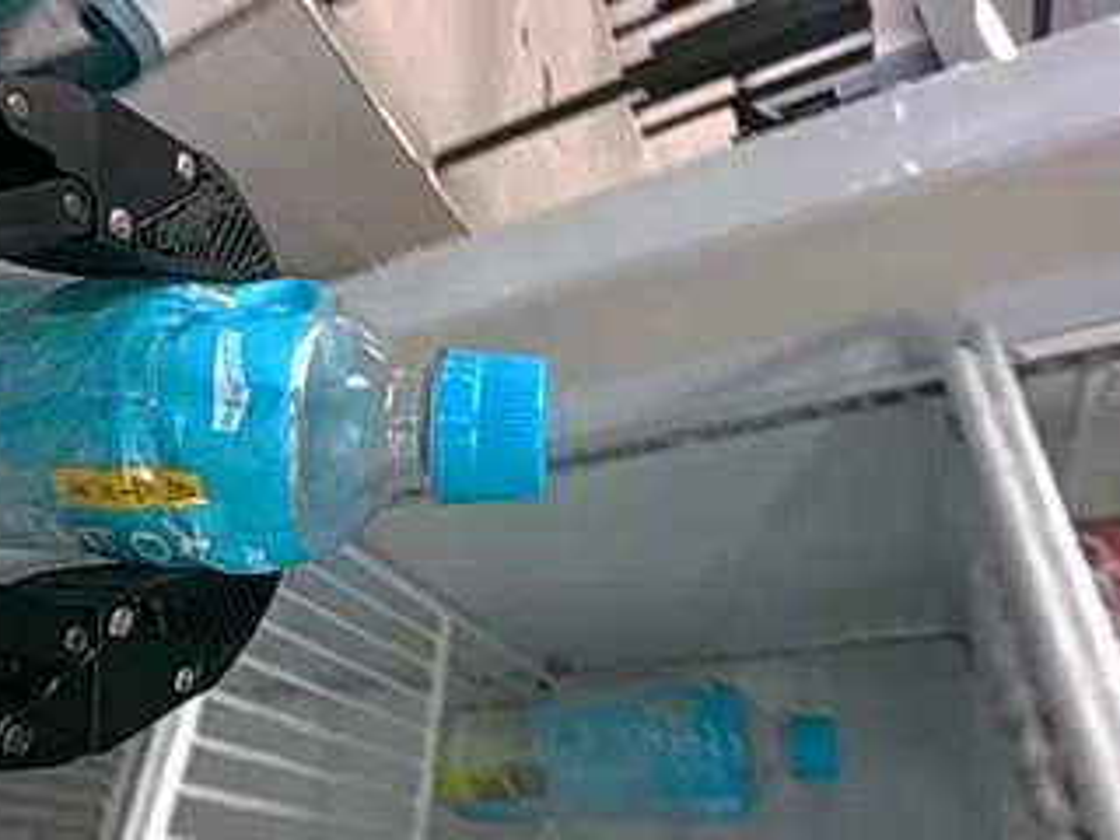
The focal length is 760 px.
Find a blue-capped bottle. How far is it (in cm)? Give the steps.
Location: (159, 425)
Edges: (224, 288), (224, 568)
Size in the image = 568 - 288 = 280 px
Physical size ≈ 5.5 cm
Depth = focal length * physical size / size in the image = 760 * 5.5 / 280 = 14.9 cm
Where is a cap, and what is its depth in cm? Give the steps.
Location: (488, 428)
Edges: (486, 497), (492, 353)
Size in the image = sqrt((492 - 486)^2 + (497 - 353)^2) = 144 px
Physical size ≈ 3.0 cm
Depth = focal length * physical size / size in the image = 760 * 3.0 / 144 = 15.8 cm
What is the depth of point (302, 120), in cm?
103.5
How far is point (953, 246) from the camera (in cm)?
21.3
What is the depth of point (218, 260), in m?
0.160
